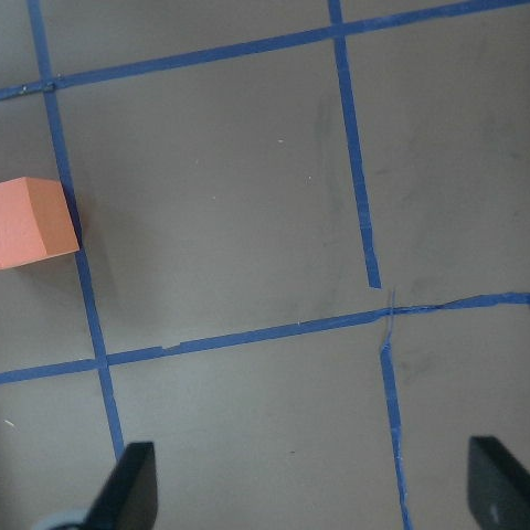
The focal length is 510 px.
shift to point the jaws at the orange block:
199 millimetres left; 67 millimetres up
